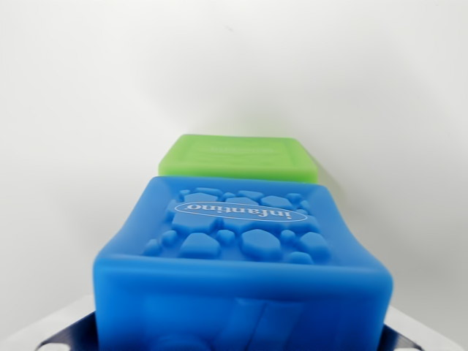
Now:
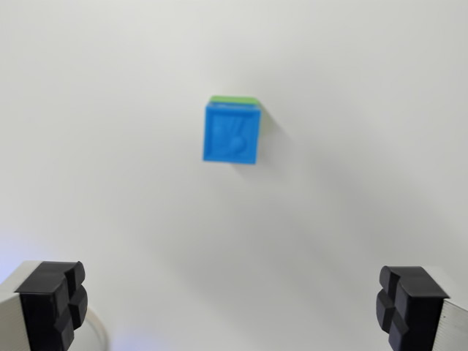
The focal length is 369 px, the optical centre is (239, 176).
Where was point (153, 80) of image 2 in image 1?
[22, 93]
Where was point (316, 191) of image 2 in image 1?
out of view
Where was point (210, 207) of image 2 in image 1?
out of view
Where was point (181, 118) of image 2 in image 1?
[104, 189]
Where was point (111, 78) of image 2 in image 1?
out of view
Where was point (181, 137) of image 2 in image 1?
[106, 234]
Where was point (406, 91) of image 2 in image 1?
out of view
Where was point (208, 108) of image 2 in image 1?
[112, 251]
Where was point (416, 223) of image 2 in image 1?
out of view
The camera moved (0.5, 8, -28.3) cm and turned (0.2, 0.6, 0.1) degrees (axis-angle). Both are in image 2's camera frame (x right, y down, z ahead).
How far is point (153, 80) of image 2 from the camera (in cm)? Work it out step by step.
Match in image 1: (22, 93)
Lens distortion: small
With the camera's turn undone = (22, 93) rotated by (-0.2, -0.6, -0.1) degrees = (17, 94)
Disparity in x = 17 - 153 = -136 px
Pixels from centre = 17 - 239 = -222 px
Depth = (focal length × move right - pixels from centre × move ahead) / disparity = (369 × 0.5 - (-222) × (-28.3)) / (-136) = (184.5 - 6282.6) / (-136) = -6098.1 / (-136) = 44.8 cm
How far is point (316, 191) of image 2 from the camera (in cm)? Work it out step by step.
Match in image 1: out of view, so can't triangulate
Estimated depth ≈ 48.9 cm
